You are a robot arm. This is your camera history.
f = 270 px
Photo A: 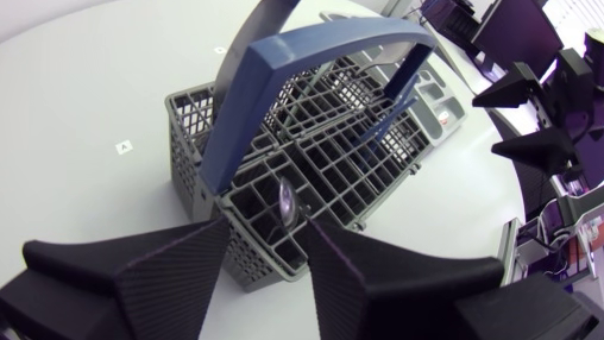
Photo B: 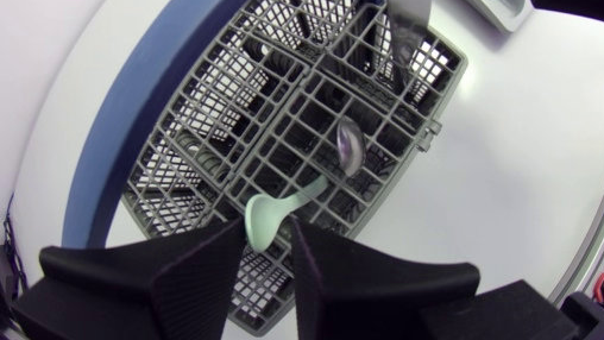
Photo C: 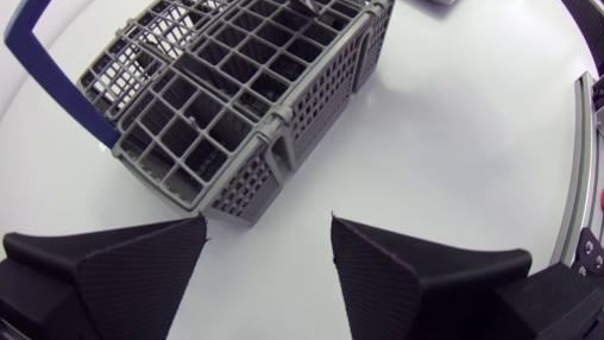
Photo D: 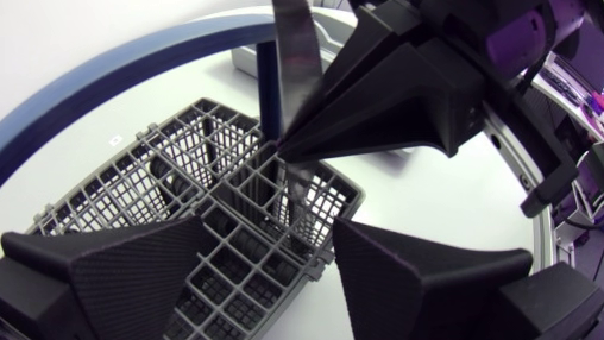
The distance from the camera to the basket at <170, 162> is 0.157 meters.
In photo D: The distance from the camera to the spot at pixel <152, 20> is 0.516 meters.
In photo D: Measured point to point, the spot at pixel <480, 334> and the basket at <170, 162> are 0.174 meters apart.
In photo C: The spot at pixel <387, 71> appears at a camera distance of 0.264 meters.
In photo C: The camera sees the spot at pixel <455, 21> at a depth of 0.286 meters.
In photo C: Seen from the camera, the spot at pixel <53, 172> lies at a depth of 0.249 meters.
